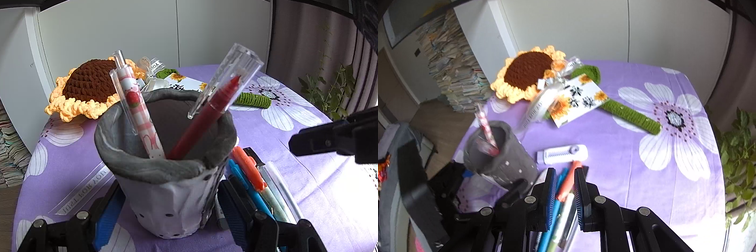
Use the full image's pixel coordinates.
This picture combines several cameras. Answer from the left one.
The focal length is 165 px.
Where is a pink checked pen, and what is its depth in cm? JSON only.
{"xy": [138, 112], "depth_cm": 9.0}
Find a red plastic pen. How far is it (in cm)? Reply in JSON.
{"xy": [201, 129], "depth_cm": 8.1}
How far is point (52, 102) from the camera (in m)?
0.22
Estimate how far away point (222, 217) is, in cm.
12.5
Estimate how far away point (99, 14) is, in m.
0.40
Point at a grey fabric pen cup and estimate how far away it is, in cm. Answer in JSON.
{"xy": [169, 193], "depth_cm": 6.5}
